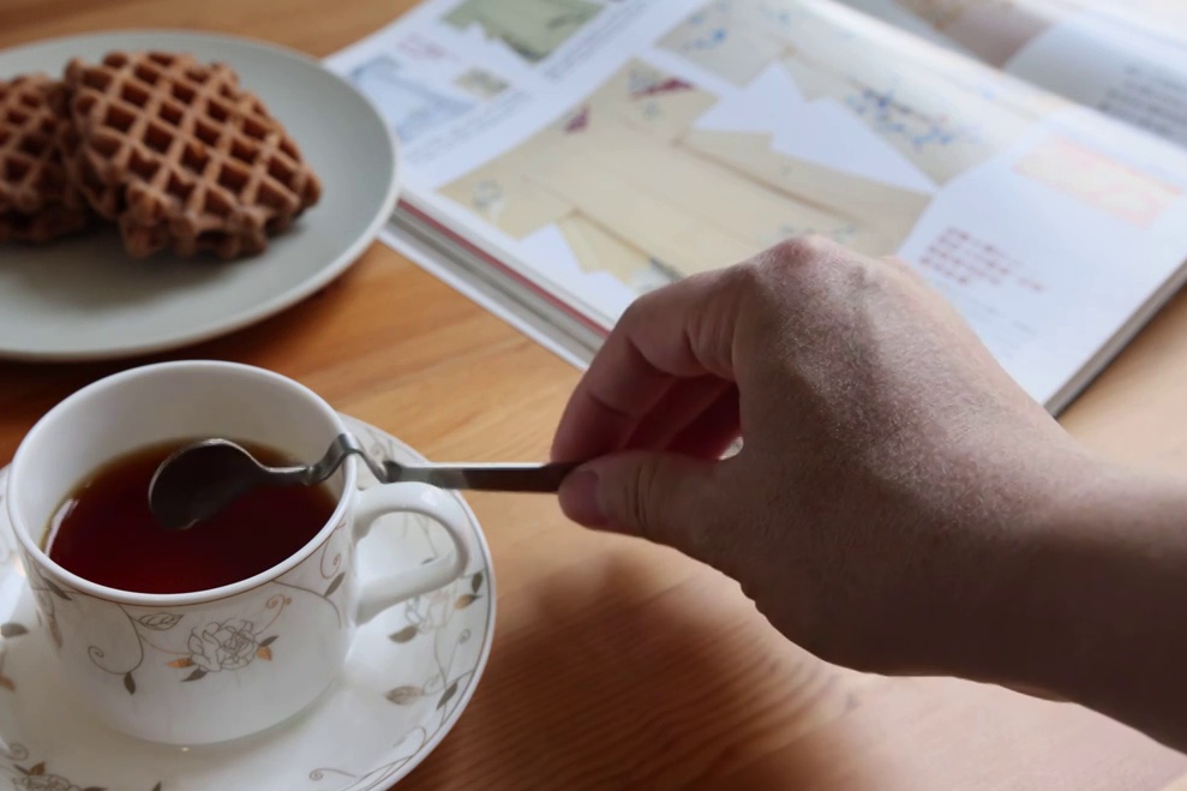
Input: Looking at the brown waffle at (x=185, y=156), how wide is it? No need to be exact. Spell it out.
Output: Seven centimetres
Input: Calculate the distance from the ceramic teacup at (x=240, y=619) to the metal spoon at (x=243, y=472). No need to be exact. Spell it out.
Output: Six centimetres
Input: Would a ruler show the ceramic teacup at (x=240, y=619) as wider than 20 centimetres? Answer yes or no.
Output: No
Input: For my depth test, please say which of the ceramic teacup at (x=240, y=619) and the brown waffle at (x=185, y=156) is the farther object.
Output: The brown waffle
